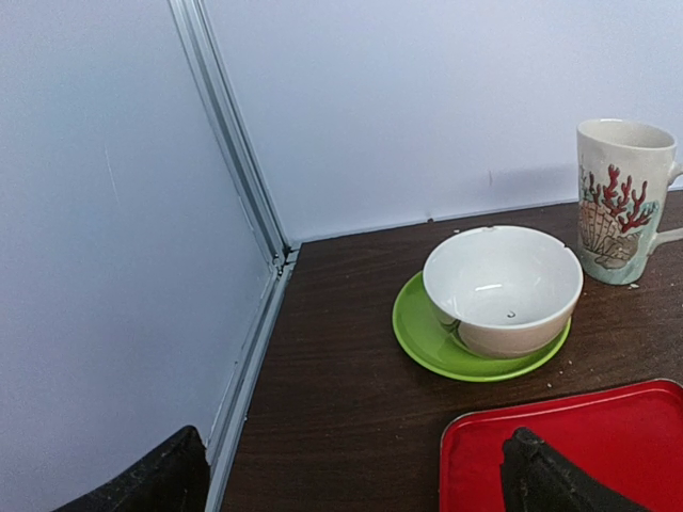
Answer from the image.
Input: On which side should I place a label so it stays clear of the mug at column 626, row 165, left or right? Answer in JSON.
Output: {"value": "left"}
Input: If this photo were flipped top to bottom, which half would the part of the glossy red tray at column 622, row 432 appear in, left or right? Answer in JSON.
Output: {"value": "right"}
